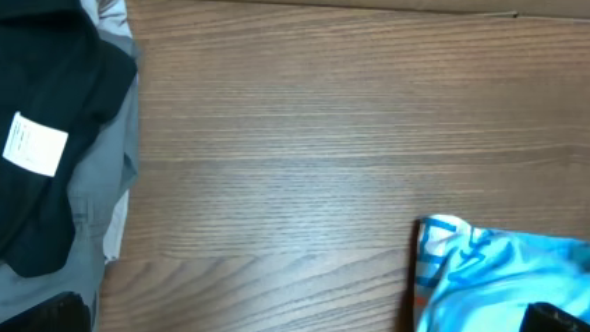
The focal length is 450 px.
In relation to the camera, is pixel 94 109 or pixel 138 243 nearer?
pixel 94 109

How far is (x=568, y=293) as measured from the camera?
0.395 m

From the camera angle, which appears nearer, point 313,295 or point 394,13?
point 313,295

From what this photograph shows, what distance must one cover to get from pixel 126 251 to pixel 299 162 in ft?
0.573

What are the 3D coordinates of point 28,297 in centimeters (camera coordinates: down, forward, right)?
(8.8, 30.7, -17.8)

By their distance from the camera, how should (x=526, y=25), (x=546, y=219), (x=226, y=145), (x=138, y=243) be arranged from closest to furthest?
(x=138, y=243) → (x=226, y=145) → (x=546, y=219) → (x=526, y=25)

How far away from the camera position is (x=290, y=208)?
1.411 ft

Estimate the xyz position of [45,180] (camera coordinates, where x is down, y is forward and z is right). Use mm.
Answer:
(8, 255, -139)

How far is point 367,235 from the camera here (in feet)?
1.435

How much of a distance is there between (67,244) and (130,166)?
88 millimetres

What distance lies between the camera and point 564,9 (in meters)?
0.520

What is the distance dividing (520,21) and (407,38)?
0.148m

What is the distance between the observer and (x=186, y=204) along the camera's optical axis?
415 mm

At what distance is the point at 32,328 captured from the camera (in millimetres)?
78

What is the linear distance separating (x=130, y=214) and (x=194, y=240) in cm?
6.1

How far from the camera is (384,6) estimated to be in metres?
0.488

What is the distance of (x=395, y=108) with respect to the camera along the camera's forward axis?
1.539ft

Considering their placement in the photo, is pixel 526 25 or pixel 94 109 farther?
pixel 526 25

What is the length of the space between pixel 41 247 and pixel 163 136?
0.171m

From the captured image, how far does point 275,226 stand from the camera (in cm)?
42.4

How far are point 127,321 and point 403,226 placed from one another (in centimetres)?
26.5

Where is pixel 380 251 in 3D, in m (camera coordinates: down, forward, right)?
(0.082, 0.437, 0.082)

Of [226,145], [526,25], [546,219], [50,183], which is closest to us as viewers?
[50,183]
